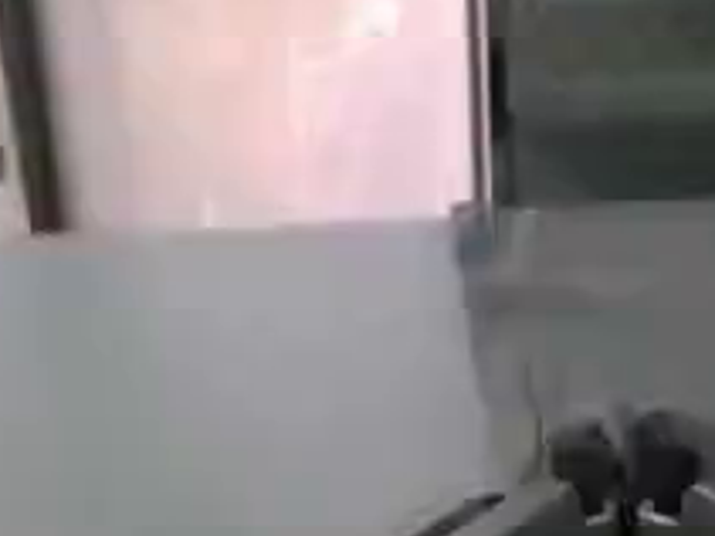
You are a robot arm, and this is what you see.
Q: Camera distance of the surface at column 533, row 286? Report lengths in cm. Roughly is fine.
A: ~53 centimeters
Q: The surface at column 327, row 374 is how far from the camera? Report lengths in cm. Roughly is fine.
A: ~47 centimeters
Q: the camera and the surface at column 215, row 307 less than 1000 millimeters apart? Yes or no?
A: yes
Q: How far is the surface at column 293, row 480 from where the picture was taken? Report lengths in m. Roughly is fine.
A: ~0.40 meters
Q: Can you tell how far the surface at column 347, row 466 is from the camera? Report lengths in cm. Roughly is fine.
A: ~41 centimeters
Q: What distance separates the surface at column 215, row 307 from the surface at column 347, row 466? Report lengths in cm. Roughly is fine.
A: ~16 centimeters
